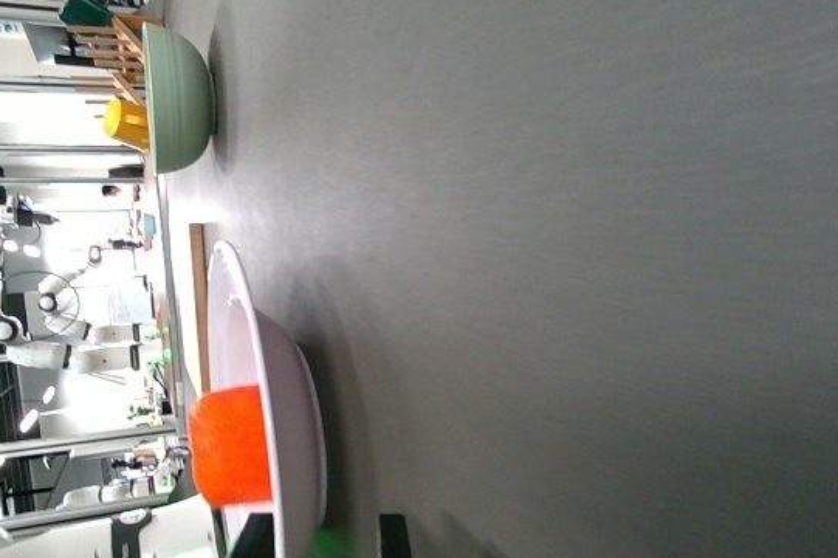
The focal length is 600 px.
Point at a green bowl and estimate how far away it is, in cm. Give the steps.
Location: (178, 79)
Opposite edges: (177, 34), (184, 166)
Size in the image = sqrt((184 - 177)^2 + (166 - 34)^2) = 132 px
True size: about 11.2 cm
Distance = focal length * true size / size in the image = 600 * 11.2 / 132 = 50.9 cm
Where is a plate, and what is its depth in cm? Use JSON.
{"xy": [261, 363], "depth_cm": 23.5}
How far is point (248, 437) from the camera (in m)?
0.298
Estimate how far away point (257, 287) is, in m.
0.411
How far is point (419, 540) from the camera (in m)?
0.193
